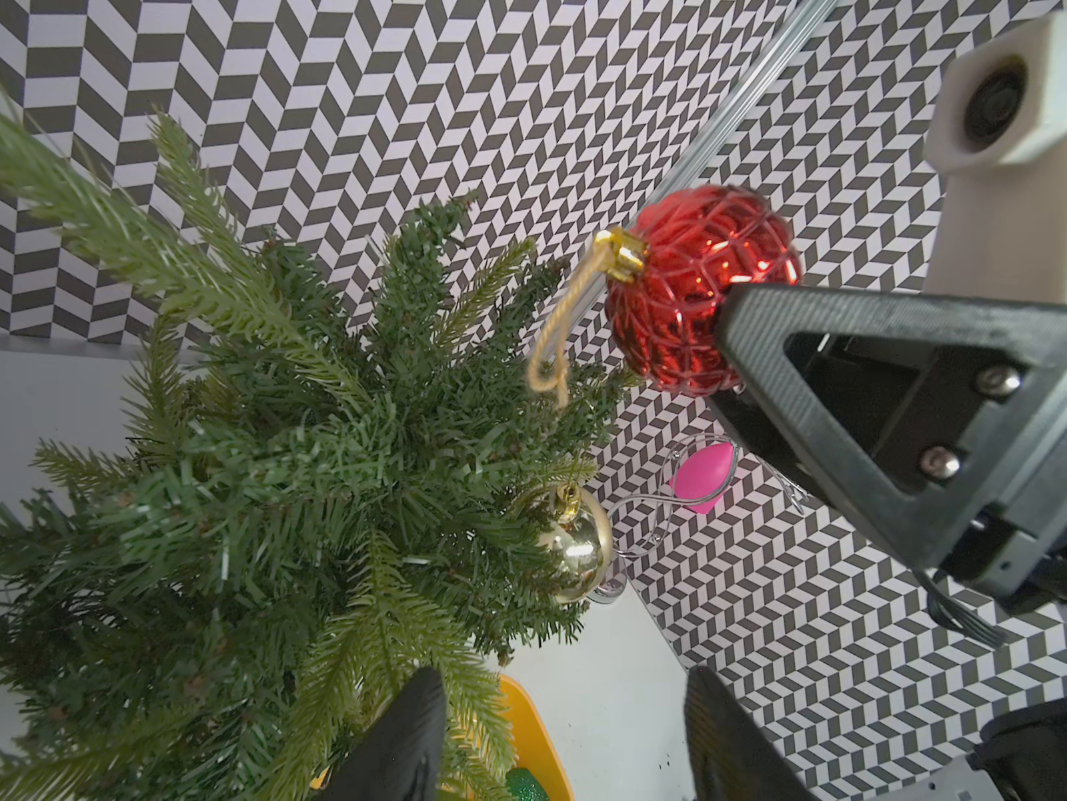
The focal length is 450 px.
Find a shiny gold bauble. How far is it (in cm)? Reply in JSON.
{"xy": [579, 538], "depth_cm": 20.9}
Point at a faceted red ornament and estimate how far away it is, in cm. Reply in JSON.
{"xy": [717, 237], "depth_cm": 11.5}
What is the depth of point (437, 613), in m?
0.184
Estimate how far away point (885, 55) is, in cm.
59.0
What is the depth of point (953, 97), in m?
0.139
